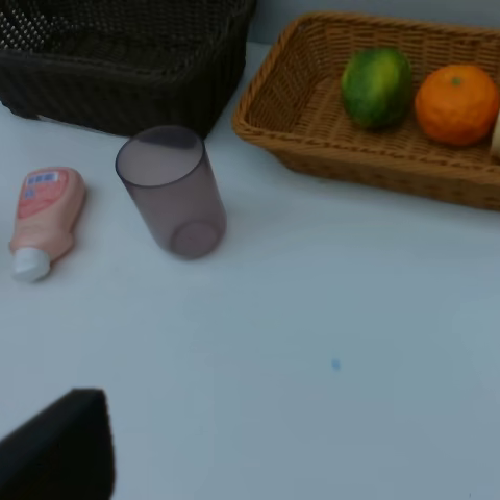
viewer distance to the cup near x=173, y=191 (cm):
42.0
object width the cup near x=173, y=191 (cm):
5.8
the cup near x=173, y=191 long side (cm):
10.1
